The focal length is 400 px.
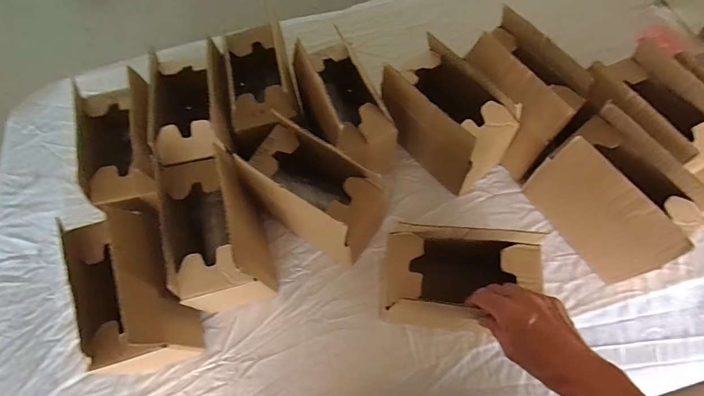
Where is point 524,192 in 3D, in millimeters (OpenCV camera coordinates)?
(267, -9, 620)

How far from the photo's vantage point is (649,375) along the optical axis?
0.542m

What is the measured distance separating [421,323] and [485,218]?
0.191 m

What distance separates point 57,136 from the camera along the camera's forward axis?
726 millimetres

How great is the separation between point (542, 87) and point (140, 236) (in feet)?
1.789

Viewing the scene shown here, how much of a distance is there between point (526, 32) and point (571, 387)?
1.540 feet

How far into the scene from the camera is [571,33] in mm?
774

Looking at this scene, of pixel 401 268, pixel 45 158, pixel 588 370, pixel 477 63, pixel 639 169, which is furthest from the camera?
pixel 45 158

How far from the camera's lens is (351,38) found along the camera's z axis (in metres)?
0.786

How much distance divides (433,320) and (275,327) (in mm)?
222

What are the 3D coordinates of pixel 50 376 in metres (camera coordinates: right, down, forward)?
(-0.416, 0.246, 0.553)

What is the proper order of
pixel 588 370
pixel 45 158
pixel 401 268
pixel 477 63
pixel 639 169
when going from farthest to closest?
1. pixel 45 158
2. pixel 477 63
3. pixel 639 169
4. pixel 401 268
5. pixel 588 370

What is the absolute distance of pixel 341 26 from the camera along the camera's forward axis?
2.602 ft

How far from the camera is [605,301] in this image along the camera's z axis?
0.557 meters

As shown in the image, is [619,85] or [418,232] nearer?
[418,232]

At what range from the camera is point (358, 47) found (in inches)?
30.40

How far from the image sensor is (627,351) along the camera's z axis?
54.2 centimetres

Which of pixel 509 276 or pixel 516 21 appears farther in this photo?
pixel 516 21

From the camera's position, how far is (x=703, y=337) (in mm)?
546

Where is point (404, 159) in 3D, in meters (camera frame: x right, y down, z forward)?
(0.087, -0.064, 0.663)

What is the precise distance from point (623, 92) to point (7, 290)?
91.3cm

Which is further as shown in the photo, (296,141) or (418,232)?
(296,141)

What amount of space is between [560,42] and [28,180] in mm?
989
